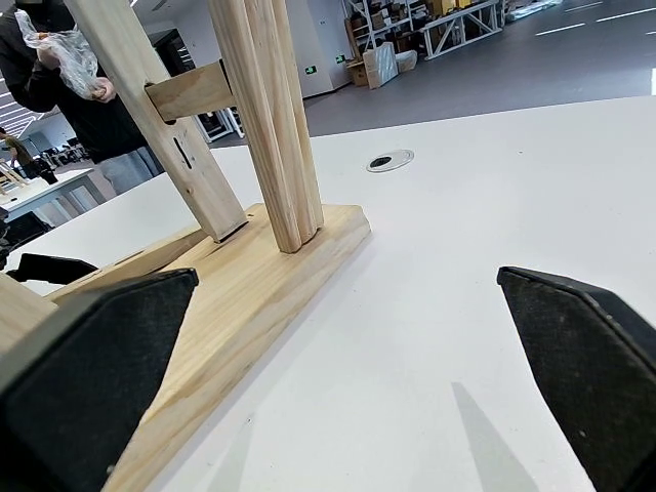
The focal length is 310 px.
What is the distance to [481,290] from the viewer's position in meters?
0.176

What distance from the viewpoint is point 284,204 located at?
20.2 centimetres

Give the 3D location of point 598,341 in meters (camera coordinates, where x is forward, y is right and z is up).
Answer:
(0.060, 0.049, -0.015)

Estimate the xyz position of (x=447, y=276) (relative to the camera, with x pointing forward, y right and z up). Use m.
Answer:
(0.193, 0.066, -0.009)

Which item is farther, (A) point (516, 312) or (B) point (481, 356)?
(B) point (481, 356)

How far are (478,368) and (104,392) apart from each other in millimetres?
137

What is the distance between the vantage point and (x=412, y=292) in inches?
7.50

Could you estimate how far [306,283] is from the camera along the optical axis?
0.690 ft

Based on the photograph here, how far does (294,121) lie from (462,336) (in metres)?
0.157

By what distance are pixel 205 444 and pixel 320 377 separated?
6.4 centimetres

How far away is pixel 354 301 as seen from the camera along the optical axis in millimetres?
200

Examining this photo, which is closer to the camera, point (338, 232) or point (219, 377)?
point (219, 377)

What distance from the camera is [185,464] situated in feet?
0.486

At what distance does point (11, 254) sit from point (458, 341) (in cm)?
84.9

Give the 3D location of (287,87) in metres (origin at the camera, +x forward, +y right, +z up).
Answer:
(0.179, -0.030, 0.100)

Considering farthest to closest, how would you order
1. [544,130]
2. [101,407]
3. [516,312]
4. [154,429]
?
[544,130] > [154,429] > [516,312] > [101,407]

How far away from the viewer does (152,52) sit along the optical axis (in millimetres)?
234

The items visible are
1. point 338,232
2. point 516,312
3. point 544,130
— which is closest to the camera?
point 516,312

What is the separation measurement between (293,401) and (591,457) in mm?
125

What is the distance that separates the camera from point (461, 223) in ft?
0.754

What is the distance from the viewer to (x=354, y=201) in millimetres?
320

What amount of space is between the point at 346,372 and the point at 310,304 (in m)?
0.061
